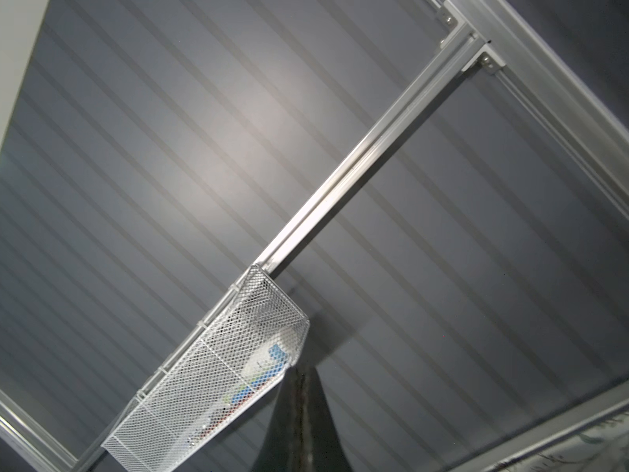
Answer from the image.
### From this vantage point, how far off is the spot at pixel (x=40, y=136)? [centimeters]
About 43cm from the camera.

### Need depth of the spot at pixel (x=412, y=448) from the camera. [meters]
The depth is 0.48m.

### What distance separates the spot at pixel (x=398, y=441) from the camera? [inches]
19in from the camera.

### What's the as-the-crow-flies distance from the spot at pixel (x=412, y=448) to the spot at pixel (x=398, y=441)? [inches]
roughly 1in

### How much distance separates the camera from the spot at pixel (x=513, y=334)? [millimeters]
The spot at pixel (x=513, y=334) sits about 396mm away.

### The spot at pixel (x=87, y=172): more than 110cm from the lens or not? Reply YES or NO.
NO

